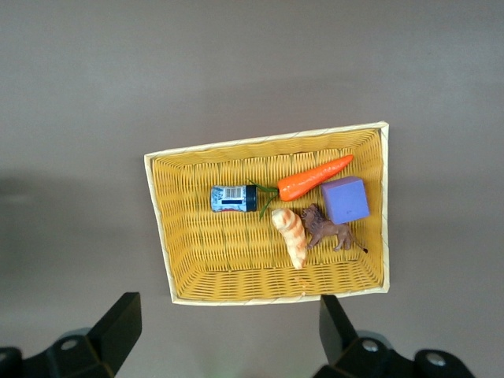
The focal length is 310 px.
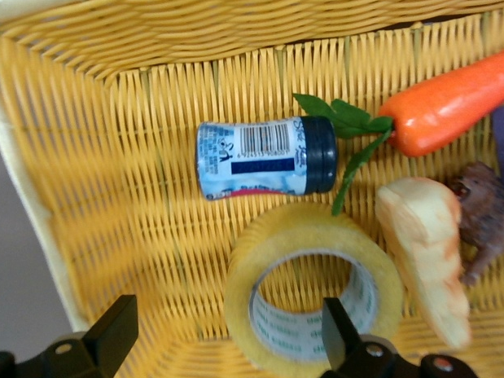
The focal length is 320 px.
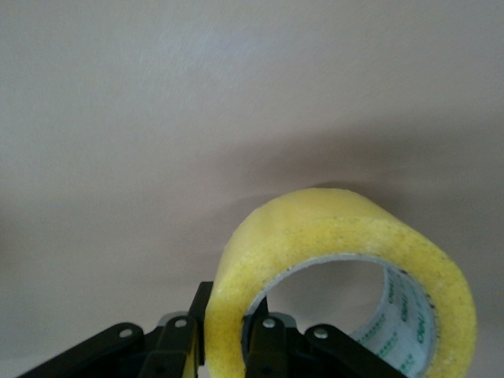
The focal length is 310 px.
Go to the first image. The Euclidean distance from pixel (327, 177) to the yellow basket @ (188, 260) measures 305 millimetres.
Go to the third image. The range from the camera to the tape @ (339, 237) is 110 millimetres.
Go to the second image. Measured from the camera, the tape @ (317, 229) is 184 millimetres away.
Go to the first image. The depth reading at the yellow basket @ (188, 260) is 587 millimetres.
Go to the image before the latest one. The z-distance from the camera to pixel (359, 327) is 208 millimetres.
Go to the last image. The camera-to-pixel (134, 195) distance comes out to 214 millimetres.
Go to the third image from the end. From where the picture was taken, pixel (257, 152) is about 515 millimetres away.
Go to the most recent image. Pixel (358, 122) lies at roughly 182 millimetres from the camera.
